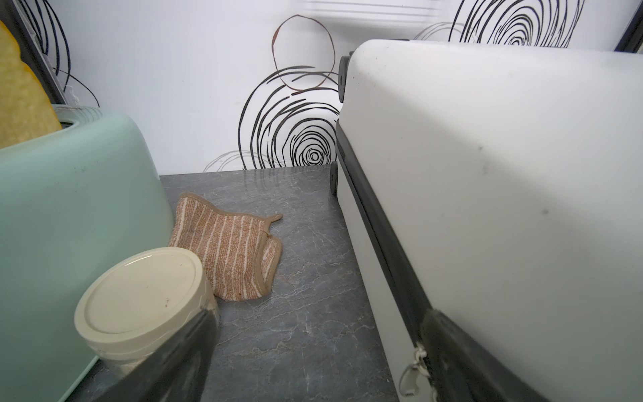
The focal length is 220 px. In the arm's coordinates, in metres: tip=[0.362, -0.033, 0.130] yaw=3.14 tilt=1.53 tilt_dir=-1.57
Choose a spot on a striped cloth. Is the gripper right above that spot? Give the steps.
Striped cloth: pixel (233, 250)
Spot straight below the gripper: below the picture
Error right in the picture ≈ -0.104 m
Error up in the picture ≈ 0.156 m
Picture right, in the arm's axes = (cos(yaw), sin(yaw)) = (cos(3.14), sin(3.14)) = (-1.000, 0.002)
Picture up, in the arm's axes = (-sin(yaw), cos(yaw)) = (-0.002, -1.000)
Move = error right × picture right + error up × picture up = -0.104 × (-1.000, 0.002) + 0.156 × (-0.002, -1.000) = (0.104, -0.156) m
Goal = tip + move = (0.362, -0.033) + (0.104, -0.156) = (0.466, -0.189) m
Distance to move = √(0.104² + (-0.156)²) = 0.187 m
Lined up (within 0.02 m)? 0.187 ≥ 0.02, so no
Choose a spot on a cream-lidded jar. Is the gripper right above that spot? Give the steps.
Cream-lidded jar: pixel (139, 295)
Spot straight below the gripper: below the picture
Error right in the picture ≈ -0.133 m
Error up in the picture ≈ 0.056 m
Picture right, in the arm's axes = (cos(yaw), sin(yaw)) = (cos(3.14), sin(3.14)) = (-1.000, 0.002)
Picture up, in the arm's axes = (-sin(yaw), cos(yaw)) = (-0.002, -1.000)
Move = error right × picture right + error up × picture up = -0.133 × (-1.000, 0.002) + 0.056 × (-0.002, -1.000) = (0.133, -0.056) m
Goal = tip + move = (0.362, -0.033) + (0.133, -0.056) = (0.495, -0.089) m
Distance to move = √(0.133² + (-0.056)²) = 0.144 m
Lined up (within 0.02 m)? 0.144 ≥ 0.02, so no
